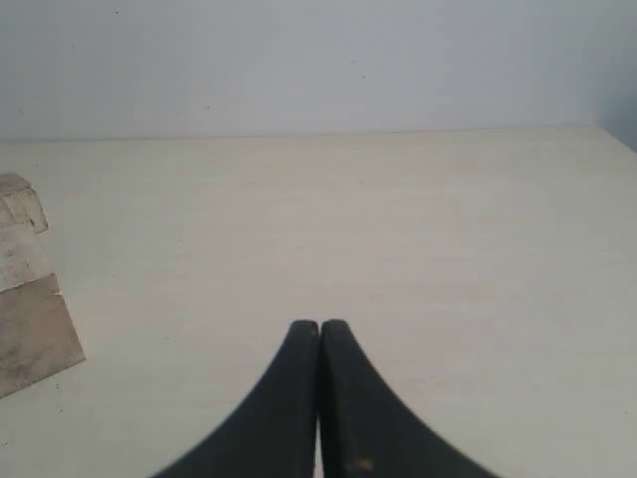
The largest cube seen at <25, 300> lies ahead of the gripper tips, along the gripper axis, by 16.6 cm.
The side-to-side move that centers the gripper on the largest cube seen at <25, 300> is 17.5 cm to the left.
